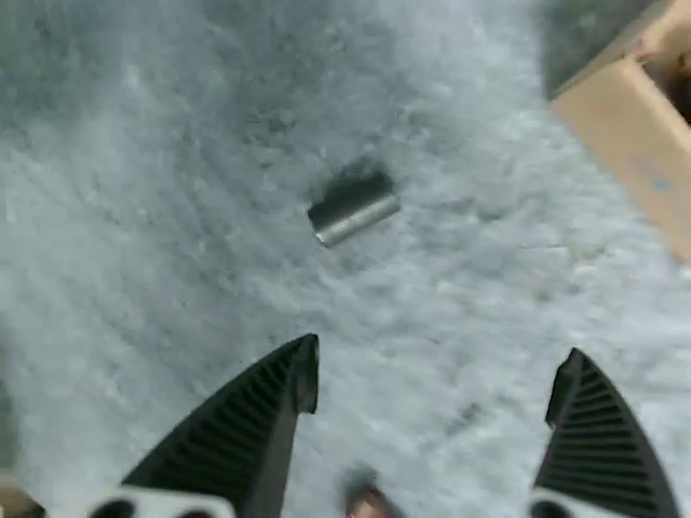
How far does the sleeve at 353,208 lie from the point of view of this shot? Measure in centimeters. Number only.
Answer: 19.0
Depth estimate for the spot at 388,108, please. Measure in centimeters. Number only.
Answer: 20.1
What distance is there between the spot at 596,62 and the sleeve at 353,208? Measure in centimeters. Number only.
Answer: 10.4
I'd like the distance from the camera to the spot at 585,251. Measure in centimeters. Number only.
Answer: 20.4
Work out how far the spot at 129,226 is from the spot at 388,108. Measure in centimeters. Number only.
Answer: 11.9
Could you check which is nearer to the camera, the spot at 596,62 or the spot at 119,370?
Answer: spot at 596,62
